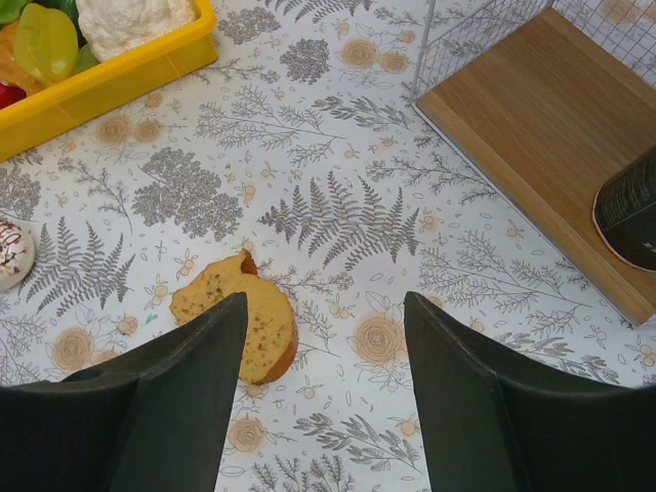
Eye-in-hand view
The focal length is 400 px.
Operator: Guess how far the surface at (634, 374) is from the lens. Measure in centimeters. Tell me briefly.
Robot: Looks like 33.7 cm.
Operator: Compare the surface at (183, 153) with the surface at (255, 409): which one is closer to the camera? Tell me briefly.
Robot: The surface at (255, 409), by the look of it.
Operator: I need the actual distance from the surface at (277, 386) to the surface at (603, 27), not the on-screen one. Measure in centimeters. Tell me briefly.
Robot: Somewhere around 50.7 cm.
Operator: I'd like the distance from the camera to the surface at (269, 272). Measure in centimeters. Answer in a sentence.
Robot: That's 38.5 cm.
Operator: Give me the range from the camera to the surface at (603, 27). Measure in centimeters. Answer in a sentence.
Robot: That's 43.4 cm.
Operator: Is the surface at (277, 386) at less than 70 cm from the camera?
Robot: Yes
